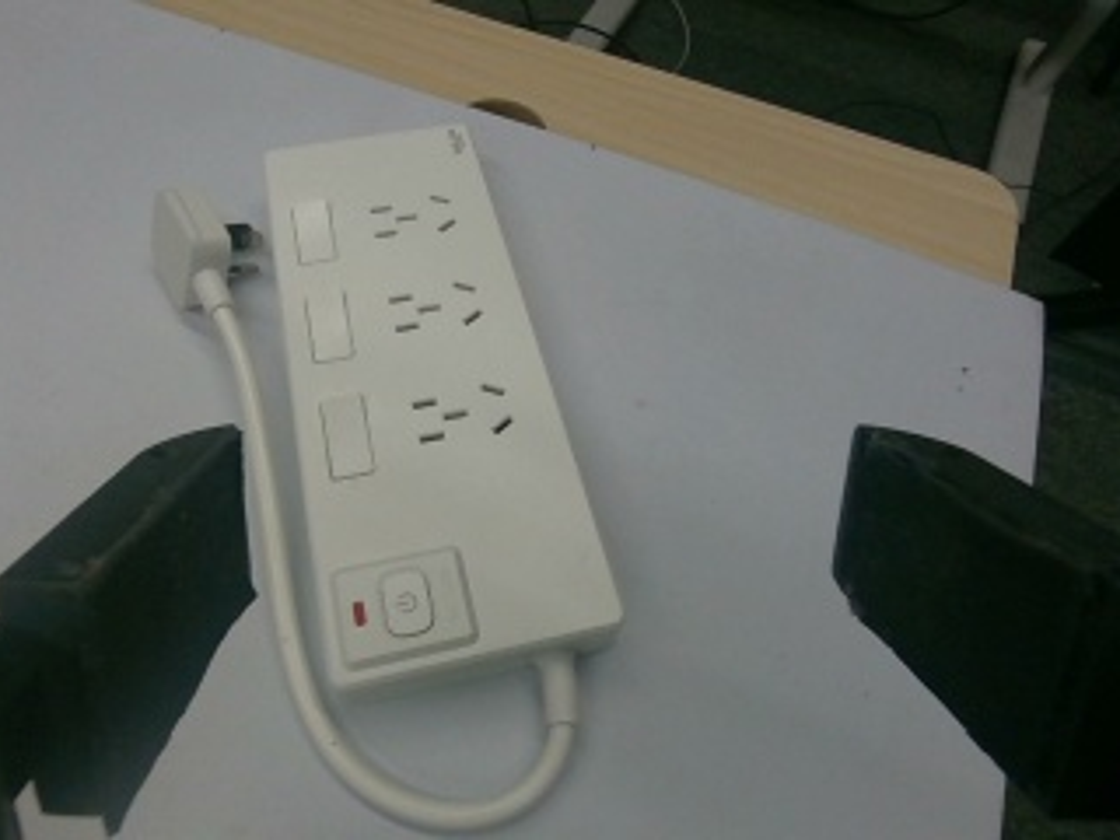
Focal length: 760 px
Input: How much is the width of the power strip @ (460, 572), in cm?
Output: Looks like 8.4 centimetres.
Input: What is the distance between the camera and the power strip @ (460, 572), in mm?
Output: About 220 millimetres from the camera.
